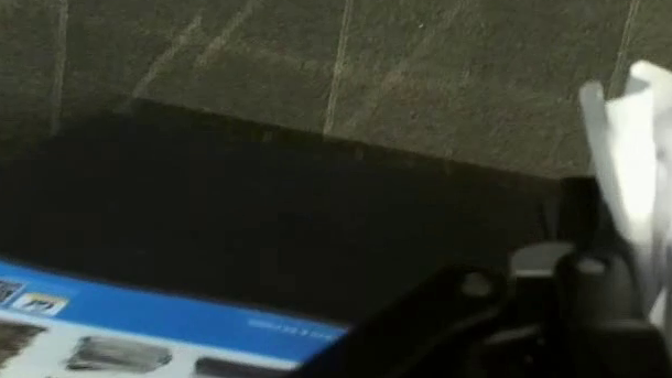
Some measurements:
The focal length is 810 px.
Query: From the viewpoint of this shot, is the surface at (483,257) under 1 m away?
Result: Yep.
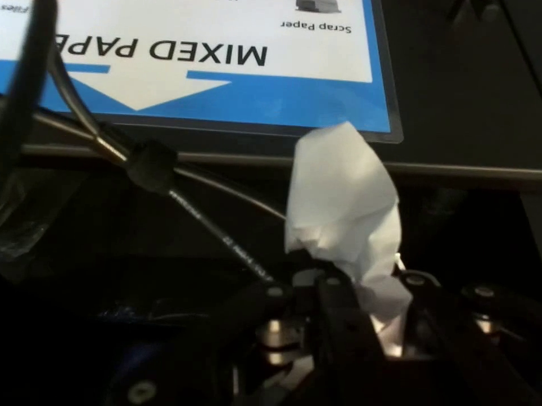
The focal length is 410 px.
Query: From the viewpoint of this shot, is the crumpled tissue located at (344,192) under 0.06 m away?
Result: Nope.
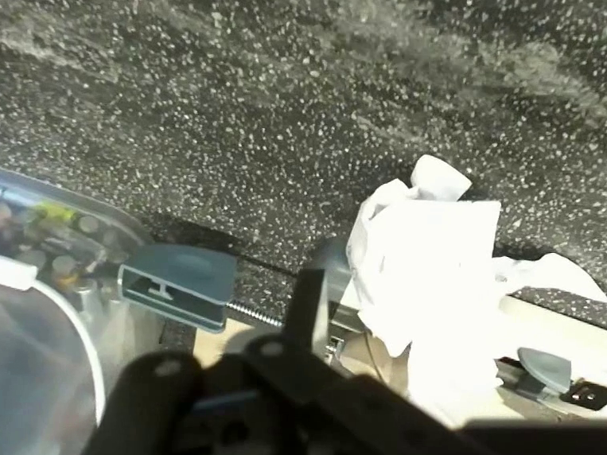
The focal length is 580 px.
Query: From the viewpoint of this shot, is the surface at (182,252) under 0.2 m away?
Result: Nope.
